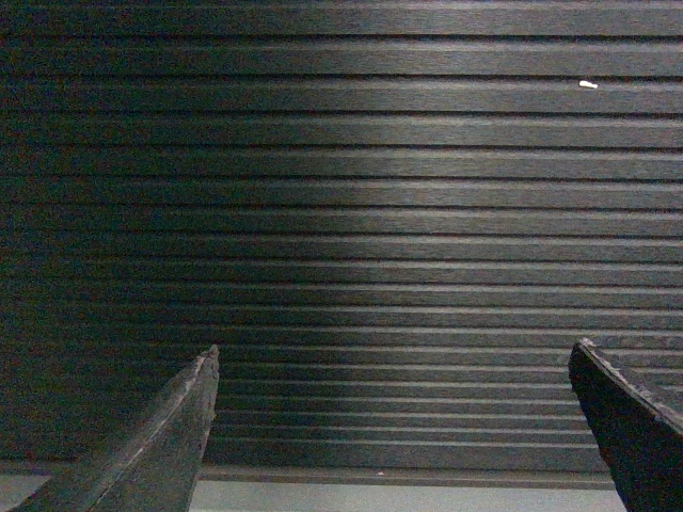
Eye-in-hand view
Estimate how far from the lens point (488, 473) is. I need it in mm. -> Point (488, 473) sits about 467 mm away.
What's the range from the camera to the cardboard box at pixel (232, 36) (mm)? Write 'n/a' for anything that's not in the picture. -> n/a
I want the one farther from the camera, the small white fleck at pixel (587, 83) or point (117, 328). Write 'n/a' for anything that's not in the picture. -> Probably point (117, 328).
